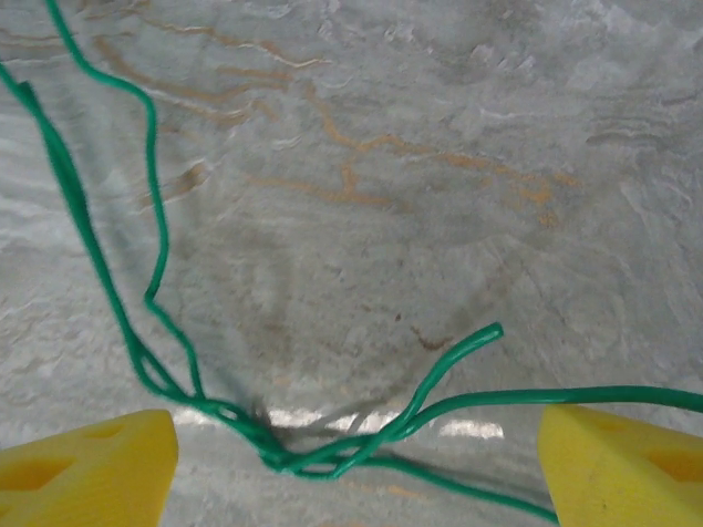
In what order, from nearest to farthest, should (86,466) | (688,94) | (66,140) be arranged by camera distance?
(86,466)
(688,94)
(66,140)

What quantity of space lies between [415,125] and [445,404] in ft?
0.251

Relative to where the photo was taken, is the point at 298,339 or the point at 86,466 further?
the point at 298,339

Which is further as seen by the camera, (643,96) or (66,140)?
(66,140)

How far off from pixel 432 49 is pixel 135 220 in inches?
3.94

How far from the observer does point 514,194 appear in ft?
0.375

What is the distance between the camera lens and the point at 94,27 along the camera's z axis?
0.128m

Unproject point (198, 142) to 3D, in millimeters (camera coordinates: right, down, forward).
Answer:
(-45, -36, 127)

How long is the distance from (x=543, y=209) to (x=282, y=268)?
7.4 cm

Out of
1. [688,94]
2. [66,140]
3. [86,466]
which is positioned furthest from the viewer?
[66,140]

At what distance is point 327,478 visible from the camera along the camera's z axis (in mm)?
127

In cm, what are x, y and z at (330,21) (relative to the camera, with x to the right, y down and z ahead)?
(-0.6, -6.6, 11.7)

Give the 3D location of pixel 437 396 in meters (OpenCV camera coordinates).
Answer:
(0.025, 0.038, 0.124)

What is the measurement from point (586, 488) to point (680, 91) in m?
0.096

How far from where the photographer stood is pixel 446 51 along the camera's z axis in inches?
4.46

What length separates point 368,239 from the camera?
12.2 cm

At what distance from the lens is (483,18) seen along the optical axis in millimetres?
111

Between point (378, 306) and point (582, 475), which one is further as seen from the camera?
point (378, 306)

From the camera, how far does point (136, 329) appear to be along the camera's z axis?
0.137 metres

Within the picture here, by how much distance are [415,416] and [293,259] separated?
0.056 meters

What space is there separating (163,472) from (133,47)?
117mm

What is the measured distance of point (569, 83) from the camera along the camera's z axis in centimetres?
10.9

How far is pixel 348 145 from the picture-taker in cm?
12.0
